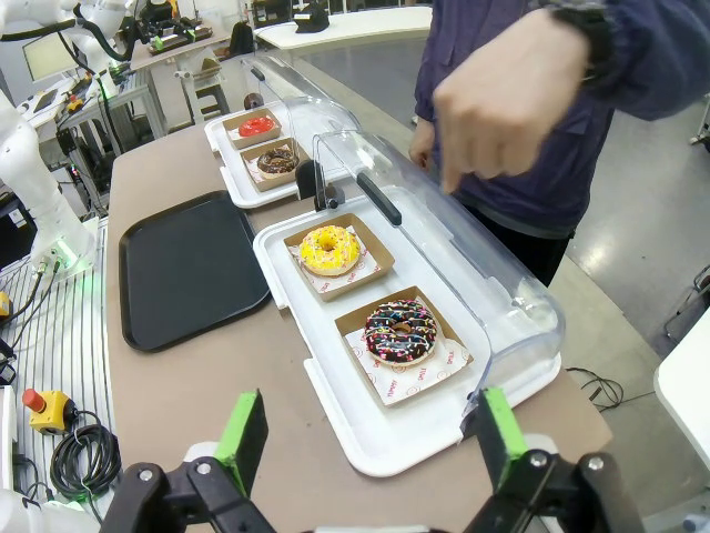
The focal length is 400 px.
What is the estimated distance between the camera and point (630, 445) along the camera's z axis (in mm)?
1101

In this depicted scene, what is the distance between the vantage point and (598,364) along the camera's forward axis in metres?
1.311

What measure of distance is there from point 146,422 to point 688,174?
2895mm

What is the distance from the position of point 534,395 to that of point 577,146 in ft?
1.247

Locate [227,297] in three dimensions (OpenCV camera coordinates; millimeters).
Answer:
(-195, 29, 636)

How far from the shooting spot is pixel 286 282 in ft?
2.056

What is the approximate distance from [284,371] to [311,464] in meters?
0.136

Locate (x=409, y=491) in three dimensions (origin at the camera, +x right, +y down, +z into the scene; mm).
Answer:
(67, 229, 395)

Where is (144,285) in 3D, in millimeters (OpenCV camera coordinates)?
(-382, 13, 695)

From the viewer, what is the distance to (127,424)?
0.505 metres

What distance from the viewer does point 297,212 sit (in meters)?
0.757

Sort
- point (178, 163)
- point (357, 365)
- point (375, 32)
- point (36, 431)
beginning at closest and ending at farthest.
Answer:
point (357, 365) < point (36, 431) < point (178, 163) < point (375, 32)

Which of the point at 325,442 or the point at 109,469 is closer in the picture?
the point at 325,442

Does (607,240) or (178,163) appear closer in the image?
(178,163)

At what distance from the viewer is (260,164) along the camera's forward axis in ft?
2.854

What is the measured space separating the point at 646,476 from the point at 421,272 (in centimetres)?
123.6

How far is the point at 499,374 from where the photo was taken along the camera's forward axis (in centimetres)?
39.4

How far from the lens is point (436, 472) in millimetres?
402

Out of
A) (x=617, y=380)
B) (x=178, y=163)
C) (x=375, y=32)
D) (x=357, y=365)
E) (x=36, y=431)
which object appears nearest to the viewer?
(x=357, y=365)

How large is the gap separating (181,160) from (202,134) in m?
0.130

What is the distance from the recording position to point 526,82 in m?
0.219

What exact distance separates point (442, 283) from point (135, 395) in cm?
48.8

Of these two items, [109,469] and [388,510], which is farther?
[109,469]
